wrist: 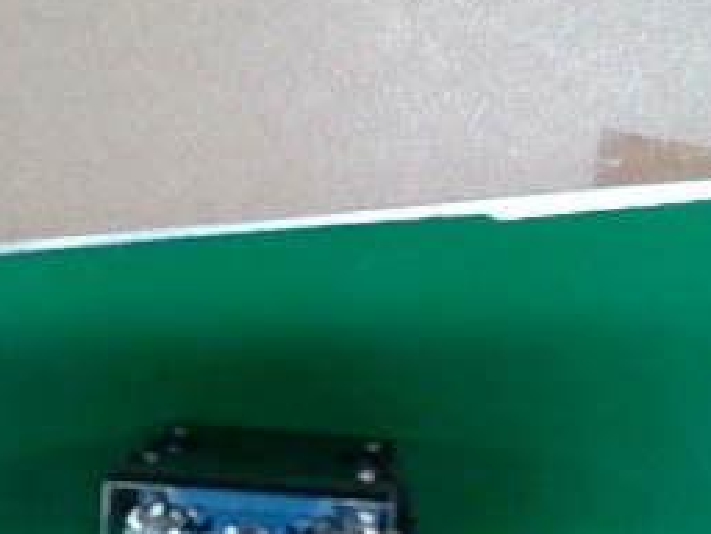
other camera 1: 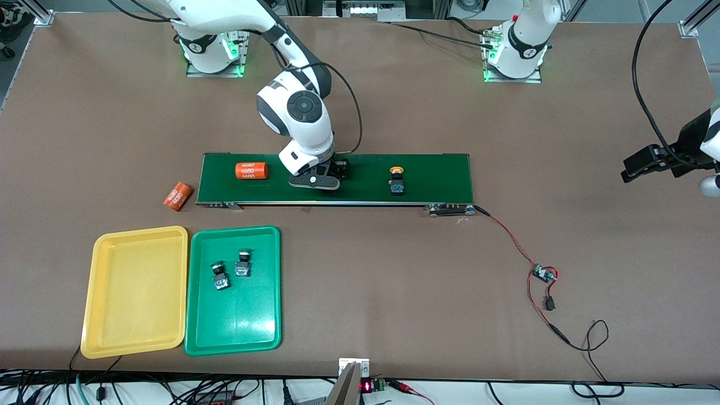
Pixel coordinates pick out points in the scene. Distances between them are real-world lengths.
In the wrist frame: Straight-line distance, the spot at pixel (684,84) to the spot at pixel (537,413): 3.8 inches.
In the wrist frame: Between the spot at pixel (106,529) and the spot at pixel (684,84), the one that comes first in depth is the spot at pixel (106,529).
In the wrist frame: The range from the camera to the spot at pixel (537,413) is 5.4 inches.
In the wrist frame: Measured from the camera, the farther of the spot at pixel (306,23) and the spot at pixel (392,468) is the spot at pixel (306,23).
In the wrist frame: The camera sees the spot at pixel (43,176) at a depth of 8.6 inches.
